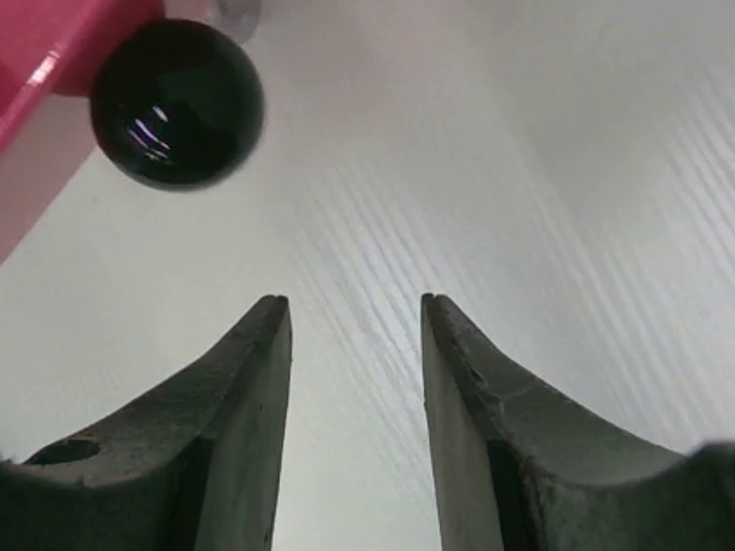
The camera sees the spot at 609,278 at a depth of 0.23 m.
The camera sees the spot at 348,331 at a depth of 0.27 m.
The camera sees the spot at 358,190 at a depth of 0.25 m.
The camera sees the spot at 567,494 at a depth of 0.05 m.
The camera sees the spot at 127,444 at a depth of 0.08 m.
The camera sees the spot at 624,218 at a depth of 0.23 m.
